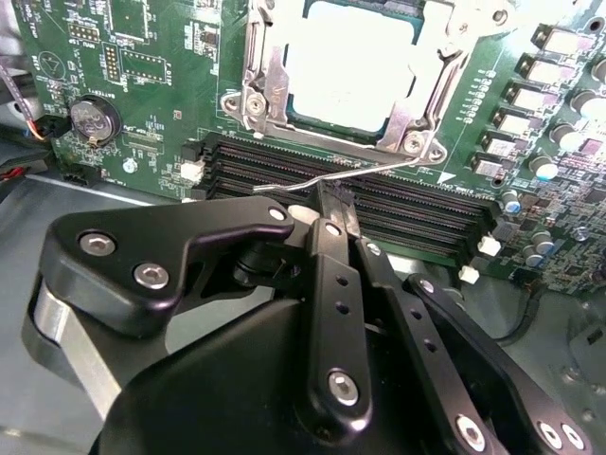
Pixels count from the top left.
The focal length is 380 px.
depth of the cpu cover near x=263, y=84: 15.5 centimetres
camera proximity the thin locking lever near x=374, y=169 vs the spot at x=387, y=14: the spot at x=387, y=14
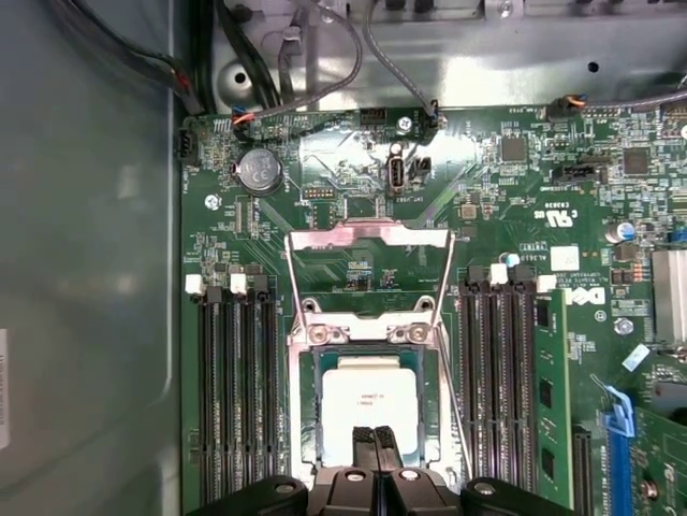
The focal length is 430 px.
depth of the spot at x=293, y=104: 18.7 centimetres
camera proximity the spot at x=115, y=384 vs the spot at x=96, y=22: the spot at x=96, y=22
